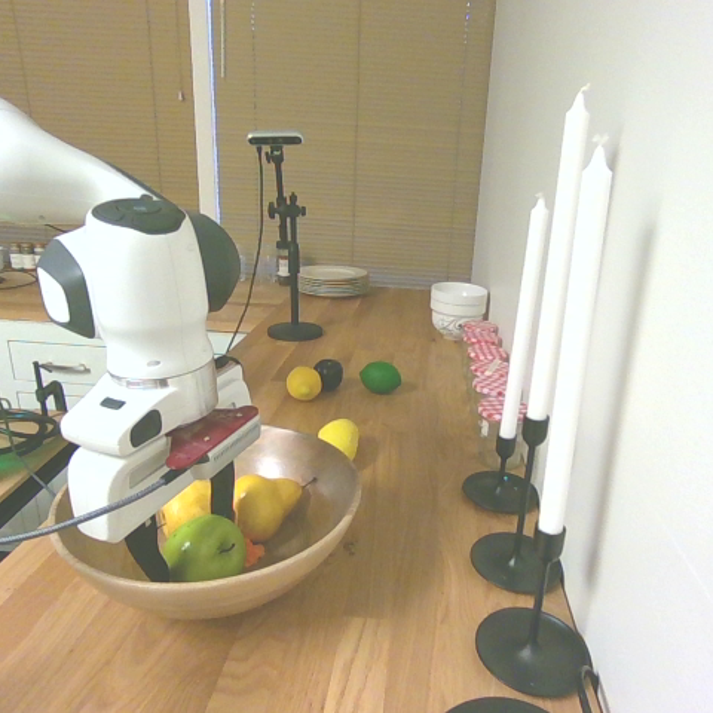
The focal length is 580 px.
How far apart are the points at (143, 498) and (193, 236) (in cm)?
22.1
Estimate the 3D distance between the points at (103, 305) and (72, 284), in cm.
4.0
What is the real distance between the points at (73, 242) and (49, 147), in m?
0.203
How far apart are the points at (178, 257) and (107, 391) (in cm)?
12.7
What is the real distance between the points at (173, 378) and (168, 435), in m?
0.060
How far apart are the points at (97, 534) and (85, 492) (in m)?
0.036
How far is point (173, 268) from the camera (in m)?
0.439
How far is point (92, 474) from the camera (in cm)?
44.1
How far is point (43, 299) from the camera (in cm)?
51.2
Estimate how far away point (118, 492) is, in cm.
45.8
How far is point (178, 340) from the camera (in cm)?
46.3
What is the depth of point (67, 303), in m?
0.467
